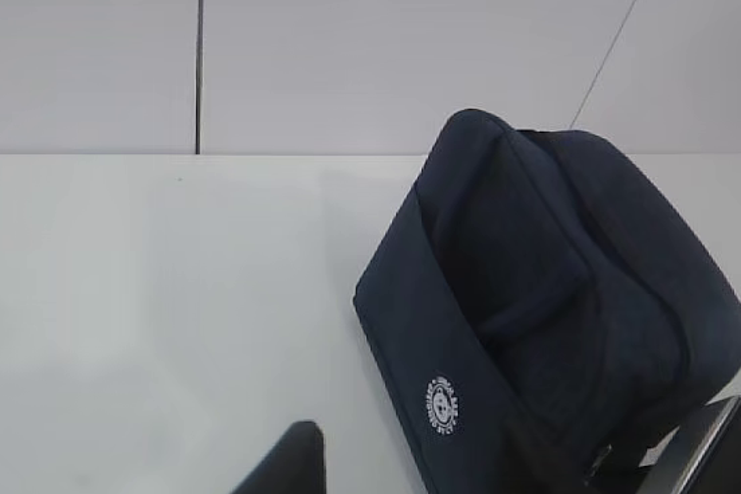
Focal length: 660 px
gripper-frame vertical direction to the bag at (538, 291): down
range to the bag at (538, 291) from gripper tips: 9.0 in
